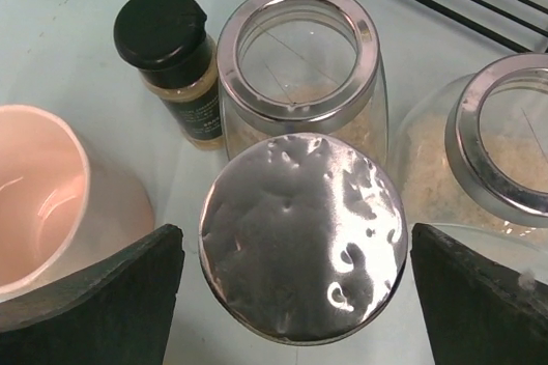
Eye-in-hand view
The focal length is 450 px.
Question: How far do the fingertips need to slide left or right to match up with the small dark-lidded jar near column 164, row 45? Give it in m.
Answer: 0.057 to the left

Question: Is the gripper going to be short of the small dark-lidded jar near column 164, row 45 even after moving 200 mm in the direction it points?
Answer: No

